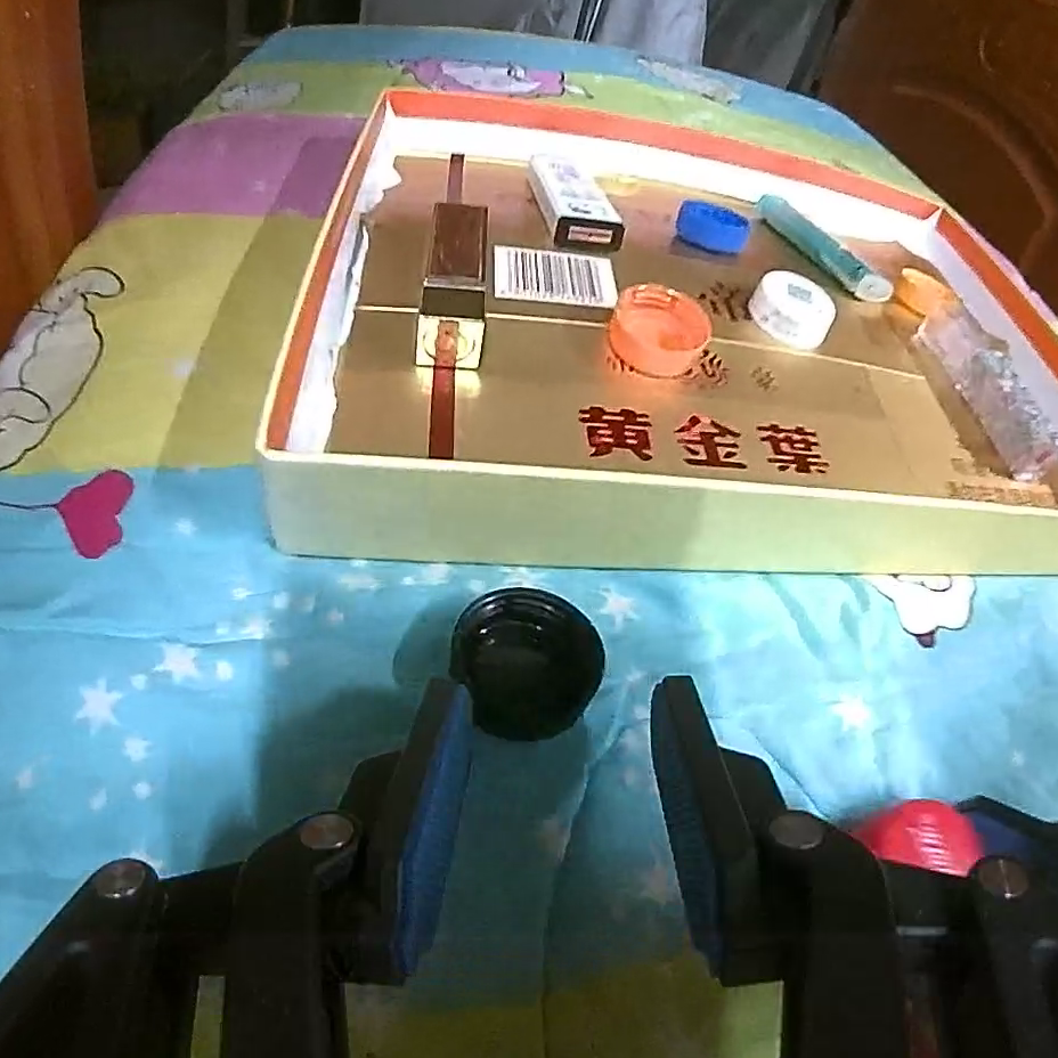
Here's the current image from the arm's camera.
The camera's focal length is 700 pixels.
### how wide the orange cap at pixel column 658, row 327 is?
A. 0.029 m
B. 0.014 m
A

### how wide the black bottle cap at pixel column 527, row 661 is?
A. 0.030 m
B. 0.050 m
A

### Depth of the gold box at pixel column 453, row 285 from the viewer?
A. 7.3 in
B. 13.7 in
A

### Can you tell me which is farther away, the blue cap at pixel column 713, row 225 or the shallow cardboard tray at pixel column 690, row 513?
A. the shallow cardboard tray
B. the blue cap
B

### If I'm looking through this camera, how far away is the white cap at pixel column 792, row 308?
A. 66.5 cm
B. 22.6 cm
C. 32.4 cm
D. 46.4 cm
B

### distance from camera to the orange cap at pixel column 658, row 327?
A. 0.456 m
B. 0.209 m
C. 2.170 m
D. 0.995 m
B

